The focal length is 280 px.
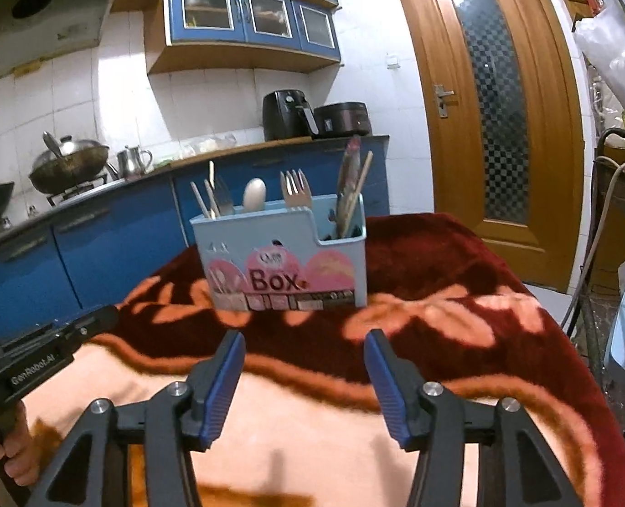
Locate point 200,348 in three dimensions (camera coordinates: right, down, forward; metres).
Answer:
(-0.109, 0.093, 0.247)

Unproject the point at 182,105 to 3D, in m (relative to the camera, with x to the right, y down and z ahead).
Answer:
(-0.625, -0.732, 1.118)

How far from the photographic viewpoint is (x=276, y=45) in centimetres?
109.1

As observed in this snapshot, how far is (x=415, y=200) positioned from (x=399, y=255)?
51.17 inches

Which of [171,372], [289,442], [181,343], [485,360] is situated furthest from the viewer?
[181,343]

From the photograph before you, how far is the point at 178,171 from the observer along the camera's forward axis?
72.8 centimetres

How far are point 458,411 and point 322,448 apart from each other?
0.373ft

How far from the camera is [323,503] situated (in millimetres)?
104

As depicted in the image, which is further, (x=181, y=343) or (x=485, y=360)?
(x=181, y=343)

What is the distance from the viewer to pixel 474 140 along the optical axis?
116.3 cm

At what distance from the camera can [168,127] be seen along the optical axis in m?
1.095

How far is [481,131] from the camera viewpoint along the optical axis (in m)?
1.120

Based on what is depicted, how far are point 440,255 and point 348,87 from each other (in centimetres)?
156.5

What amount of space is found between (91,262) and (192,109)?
944 mm

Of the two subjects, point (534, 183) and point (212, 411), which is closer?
point (212, 411)

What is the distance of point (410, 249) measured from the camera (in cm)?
39.2

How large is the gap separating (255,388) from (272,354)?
0.131 feet

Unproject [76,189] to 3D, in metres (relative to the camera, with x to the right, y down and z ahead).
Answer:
(-0.786, -0.227, 0.673)

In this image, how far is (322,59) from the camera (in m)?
1.378

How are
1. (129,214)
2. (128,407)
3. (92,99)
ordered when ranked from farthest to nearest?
(92,99)
(129,214)
(128,407)

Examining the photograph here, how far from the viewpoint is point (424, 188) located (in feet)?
4.844

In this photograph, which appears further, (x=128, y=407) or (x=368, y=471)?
(x=368, y=471)

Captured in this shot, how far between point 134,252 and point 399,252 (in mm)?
680
